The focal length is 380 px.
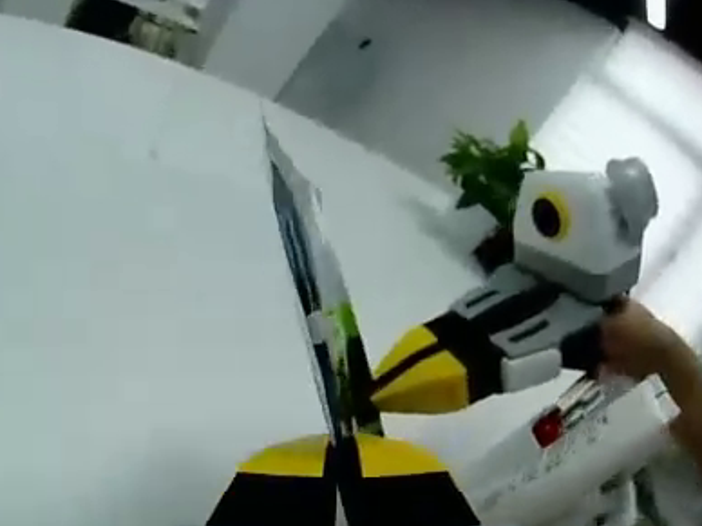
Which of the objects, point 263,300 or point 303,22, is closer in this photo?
point 263,300

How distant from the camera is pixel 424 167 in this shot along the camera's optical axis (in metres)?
2.65

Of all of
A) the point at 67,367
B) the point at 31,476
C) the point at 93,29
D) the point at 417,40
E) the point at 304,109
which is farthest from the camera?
the point at 304,109

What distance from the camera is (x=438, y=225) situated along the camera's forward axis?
1.06 meters

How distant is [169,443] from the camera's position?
172mm

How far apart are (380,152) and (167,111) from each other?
2.44 m

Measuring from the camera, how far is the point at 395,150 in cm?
277.0

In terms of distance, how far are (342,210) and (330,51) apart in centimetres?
296.6

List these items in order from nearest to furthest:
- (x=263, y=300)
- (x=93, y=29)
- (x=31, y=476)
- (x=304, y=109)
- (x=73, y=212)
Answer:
(x=31, y=476) < (x=73, y=212) < (x=263, y=300) < (x=93, y=29) < (x=304, y=109)

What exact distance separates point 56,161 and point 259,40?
2.49 meters

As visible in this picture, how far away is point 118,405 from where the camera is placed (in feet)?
0.55

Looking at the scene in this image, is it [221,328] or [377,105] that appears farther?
[377,105]

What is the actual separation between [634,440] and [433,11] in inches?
129.63

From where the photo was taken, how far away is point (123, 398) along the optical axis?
173 mm

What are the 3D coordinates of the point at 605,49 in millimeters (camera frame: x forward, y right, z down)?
(1925, 1790, -1486)

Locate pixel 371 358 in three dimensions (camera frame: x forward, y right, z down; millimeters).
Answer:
(356, 20, 91)

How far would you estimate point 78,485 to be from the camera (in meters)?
0.12

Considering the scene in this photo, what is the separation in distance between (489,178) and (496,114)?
1.77 m

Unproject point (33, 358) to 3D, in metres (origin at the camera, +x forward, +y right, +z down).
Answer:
(0.148, -0.170, 0.051)

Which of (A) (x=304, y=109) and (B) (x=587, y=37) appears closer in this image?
(B) (x=587, y=37)

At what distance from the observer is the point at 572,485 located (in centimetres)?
10.5

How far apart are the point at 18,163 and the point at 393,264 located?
51.1cm

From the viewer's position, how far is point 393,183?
1.12 m
